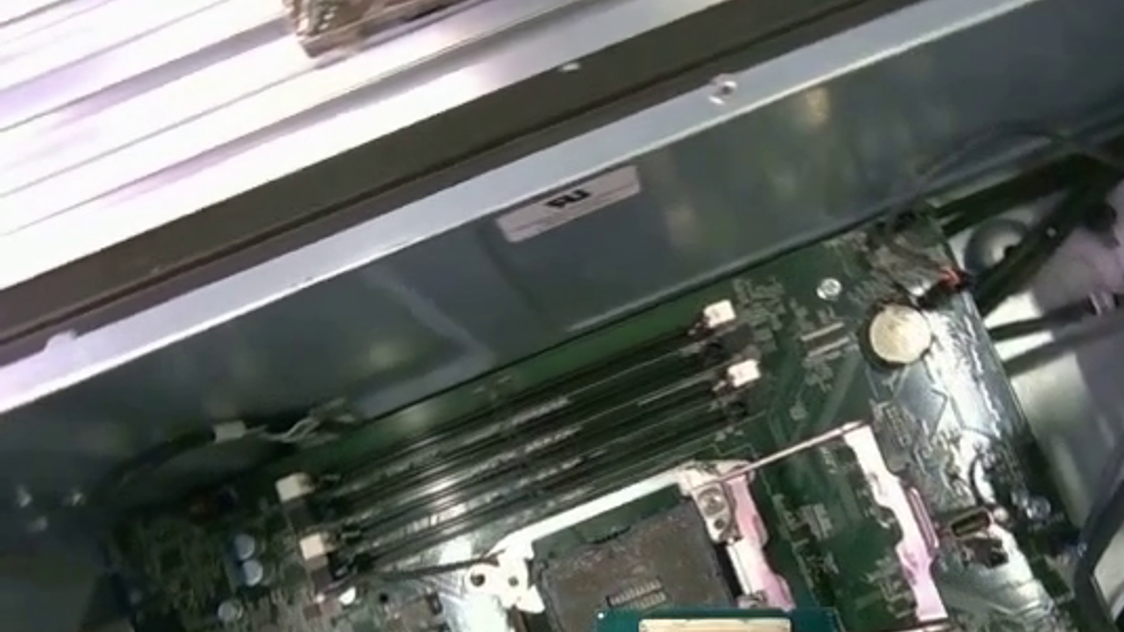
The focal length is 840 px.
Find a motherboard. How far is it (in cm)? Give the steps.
Position in the image: (362, 616)
Edges: (123, 597), (1068, 525)
Span in pixels = sqrt((1068 - 123)^2 + (597 - 525)^2) = 948 px
Physical span: about 31.3 cm
Distance from the camera = focal length * physical span / span in pixels = 840 * 31.3 / 948 = 27.7 cm
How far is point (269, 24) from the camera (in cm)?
32.0
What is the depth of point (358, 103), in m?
0.317
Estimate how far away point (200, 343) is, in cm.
14.1
